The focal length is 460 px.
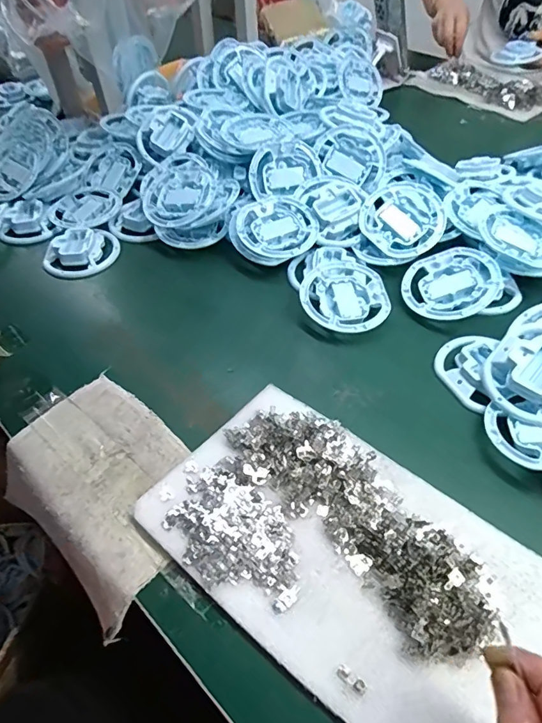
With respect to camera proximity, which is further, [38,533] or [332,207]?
[38,533]

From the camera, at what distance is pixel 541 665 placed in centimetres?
24.6

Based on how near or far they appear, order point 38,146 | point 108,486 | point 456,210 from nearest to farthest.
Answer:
point 108,486 → point 456,210 → point 38,146

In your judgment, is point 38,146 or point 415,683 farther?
point 38,146

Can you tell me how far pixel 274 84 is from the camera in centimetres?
78.6

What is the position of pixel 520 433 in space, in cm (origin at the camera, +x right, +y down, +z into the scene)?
(23.3, 6.8, 43.5)

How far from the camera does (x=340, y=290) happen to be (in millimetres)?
568

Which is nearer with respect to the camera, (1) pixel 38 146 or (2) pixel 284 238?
(2) pixel 284 238

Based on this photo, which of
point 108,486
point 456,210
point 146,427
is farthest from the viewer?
point 456,210

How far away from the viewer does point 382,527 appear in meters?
0.373

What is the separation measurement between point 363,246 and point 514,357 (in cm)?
25.7

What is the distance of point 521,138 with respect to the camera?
938 mm

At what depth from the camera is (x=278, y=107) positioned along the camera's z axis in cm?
79.4

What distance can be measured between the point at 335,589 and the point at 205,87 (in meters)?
0.861

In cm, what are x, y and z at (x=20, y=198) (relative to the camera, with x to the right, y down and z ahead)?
(-41.0, -26.7, 74.8)

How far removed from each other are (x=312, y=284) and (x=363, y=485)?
0.265 m

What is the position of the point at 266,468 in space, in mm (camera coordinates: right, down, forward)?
(-4, 95, 408)

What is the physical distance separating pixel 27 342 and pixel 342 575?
1.470ft

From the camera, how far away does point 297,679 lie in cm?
31.6

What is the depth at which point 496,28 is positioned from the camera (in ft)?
4.196

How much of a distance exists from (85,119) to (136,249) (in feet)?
1.486

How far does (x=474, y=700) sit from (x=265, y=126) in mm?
749

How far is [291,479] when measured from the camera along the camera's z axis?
400mm
